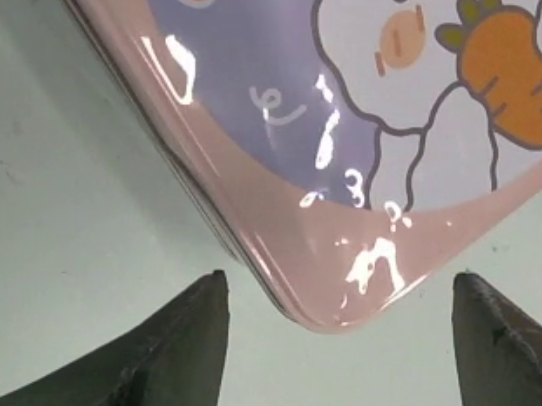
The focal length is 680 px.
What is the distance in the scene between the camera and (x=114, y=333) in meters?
0.238

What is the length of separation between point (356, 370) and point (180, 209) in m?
0.104

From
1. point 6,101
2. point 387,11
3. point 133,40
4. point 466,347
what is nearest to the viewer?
point 466,347

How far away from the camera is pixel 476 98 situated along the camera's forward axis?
0.643 ft

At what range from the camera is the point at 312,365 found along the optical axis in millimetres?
271

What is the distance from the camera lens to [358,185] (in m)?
0.188

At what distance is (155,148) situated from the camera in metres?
0.227

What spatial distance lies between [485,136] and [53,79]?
0.131 metres

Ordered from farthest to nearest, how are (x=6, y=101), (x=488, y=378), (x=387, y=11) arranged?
(x=6, y=101) → (x=387, y=11) → (x=488, y=378)

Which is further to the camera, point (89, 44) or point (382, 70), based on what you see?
point (89, 44)

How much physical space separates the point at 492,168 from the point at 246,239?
0.263 ft

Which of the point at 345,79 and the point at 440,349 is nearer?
the point at 345,79

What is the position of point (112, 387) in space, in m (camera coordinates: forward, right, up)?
(0.089, -0.020, -0.023)

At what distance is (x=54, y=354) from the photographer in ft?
0.762

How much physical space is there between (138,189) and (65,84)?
0.130 ft

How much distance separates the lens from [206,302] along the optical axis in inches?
5.20

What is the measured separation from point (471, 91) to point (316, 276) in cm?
7.0

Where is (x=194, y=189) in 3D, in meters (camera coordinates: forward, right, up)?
(0.185, -0.020, 0.004)

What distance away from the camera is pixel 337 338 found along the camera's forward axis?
27.2 centimetres

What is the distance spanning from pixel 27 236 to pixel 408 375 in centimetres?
16.5

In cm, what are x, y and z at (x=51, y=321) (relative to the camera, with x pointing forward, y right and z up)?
(23.0, -7.1, -3.9)

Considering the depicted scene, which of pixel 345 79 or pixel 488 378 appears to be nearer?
pixel 488 378

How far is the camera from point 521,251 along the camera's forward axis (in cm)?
29.5
